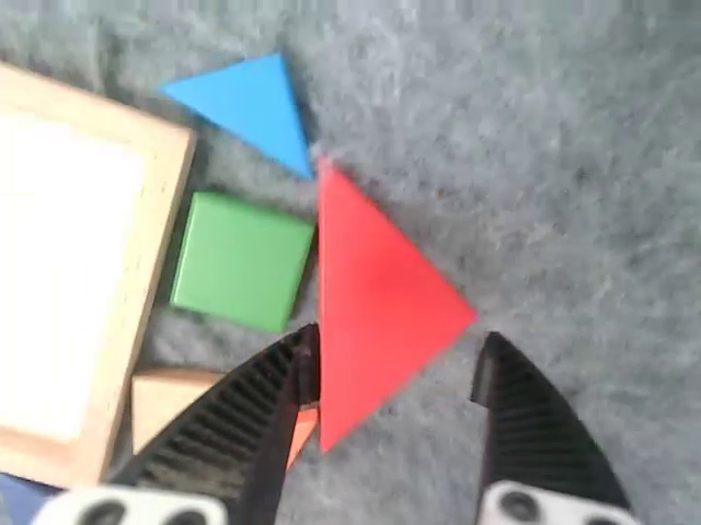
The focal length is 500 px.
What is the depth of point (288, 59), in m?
0.137
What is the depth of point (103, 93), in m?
0.139
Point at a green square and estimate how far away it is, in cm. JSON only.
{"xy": [241, 260], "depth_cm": 14.4}
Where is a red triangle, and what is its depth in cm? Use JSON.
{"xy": [378, 290], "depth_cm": 14.9}
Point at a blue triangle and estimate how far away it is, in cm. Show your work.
Pixel: (248, 103)
Endpoints: (236, 134), (282, 58)
Size in pixels = √((282 − 236)² + (134 − 58)²) = 89 px
Physical size ≈ 2.3 cm
Depth = focal length × physical size / size in pixels = 500 × 2.3 / 89 = 12.9 cm
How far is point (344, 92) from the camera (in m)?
0.140
